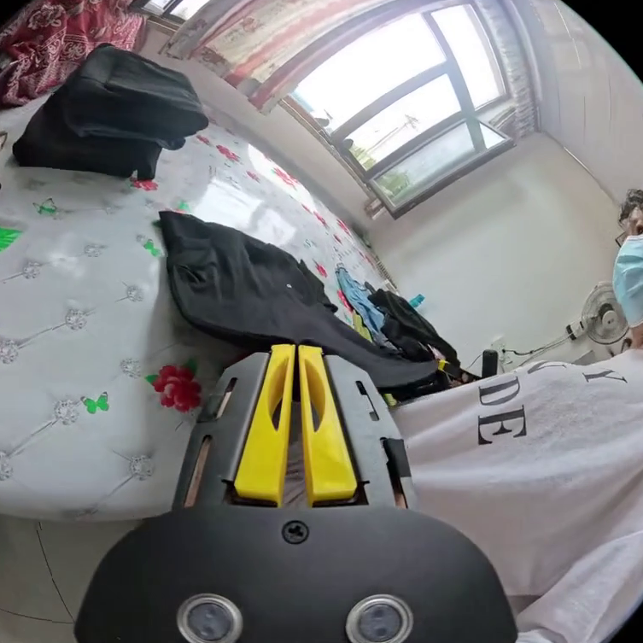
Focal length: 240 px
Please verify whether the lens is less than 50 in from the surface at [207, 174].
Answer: yes
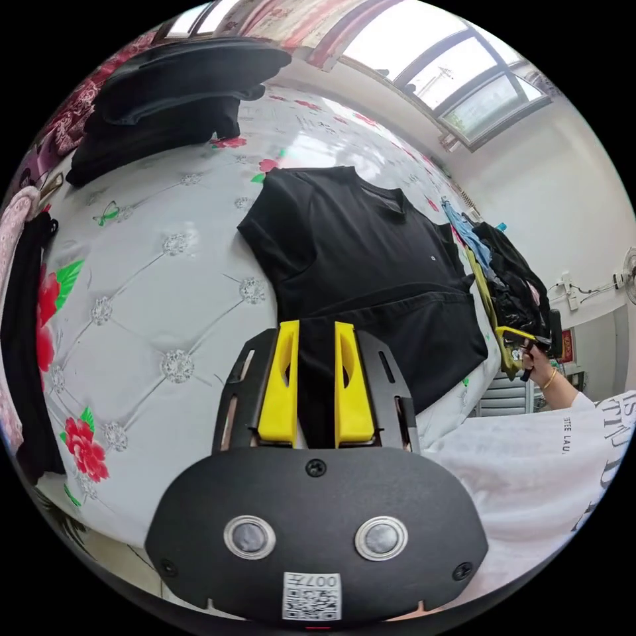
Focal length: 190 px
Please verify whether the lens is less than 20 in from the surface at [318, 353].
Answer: yes
